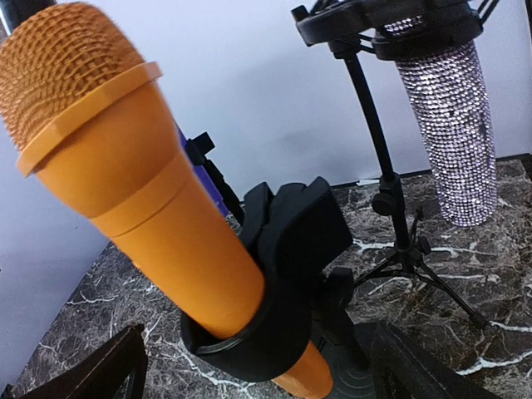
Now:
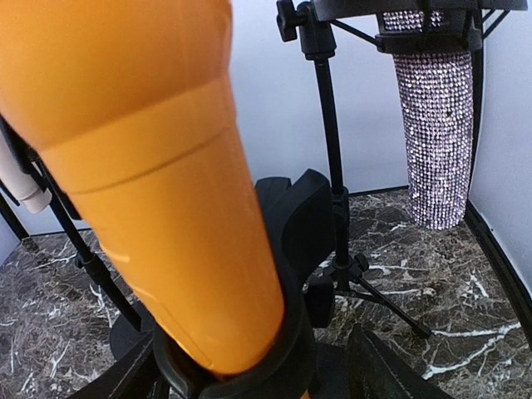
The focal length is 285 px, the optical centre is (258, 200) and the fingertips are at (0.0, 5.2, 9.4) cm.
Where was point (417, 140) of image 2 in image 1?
[428, 140]
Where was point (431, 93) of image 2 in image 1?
[427, 94]
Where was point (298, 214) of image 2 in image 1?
[294, 218]
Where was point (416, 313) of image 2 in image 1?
[476, 301]
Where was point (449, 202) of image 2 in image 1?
[470, 200]
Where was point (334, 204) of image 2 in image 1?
[382, 192]
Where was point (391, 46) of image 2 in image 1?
[379, 53]
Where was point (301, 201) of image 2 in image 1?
[301, 210]
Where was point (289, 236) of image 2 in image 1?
[287, 236]
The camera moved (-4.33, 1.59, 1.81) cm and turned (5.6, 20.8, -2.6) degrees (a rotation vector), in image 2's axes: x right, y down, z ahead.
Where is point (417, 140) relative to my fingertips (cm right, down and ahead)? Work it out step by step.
In image 1: (428, 140)
Lens distortion: noticeable, but triangulation still works here
With the camera's turn undone = (428, 140) rotated by (-5.6, -20.8, 2.6) degrees = (309, 179)
Disparity in x = 309 - 417 = -108 px
Pixels from centre = 309 - 258 = 51 px
Depth = (focal length × move right - pixels from centre × move ahead) / disparity = (285 × (-4.33) - 51 × 1.81) / (-108) = (-1234.05 - 92.31) / (-108) = -1326.36 / (-108) = 12.3 cm
Right of the camera ≈ 7.9 cm
Down from the camera ≈ -2.9 cm
Offset = (right, down, depth) - fingertips = (7.9, -2.9, 12.3) - (0.0, 5.2, 9.4) = (7.9, -8.1, 2.9) cm
Between the fingers? no
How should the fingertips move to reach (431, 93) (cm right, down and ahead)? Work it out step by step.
In image 1: (427, 94)
Lens distortion: noticeable, but triangulation still works here
With the camera's turn undone = (427, 94) rotated by (-5.6, -20.8, 2.6) degrees = (308, 140)
Disparity in x = 308 - 431 = -123 px
Pixels from centre = 308 - 258 = 50 px
Depth = (focal length × move right - pixels from centre × move ahead) / disparity = (285 × (-4.33) - 50 × 1.81) / (-123) = (-1234.05 - 90.5) / (-123) = -1324.55 / (-123) = 10.8 cm
Right of the camera ≈ 8.0 cm
Down from the camera ≈ -4.8 cm
Offset = (right, down, depth) - fingertips = (8.0, -4.8, 10.8) - (0.0, 5.2, 9.4) = (8.0, -10.0, 1.4) cm
Between the fingers? no
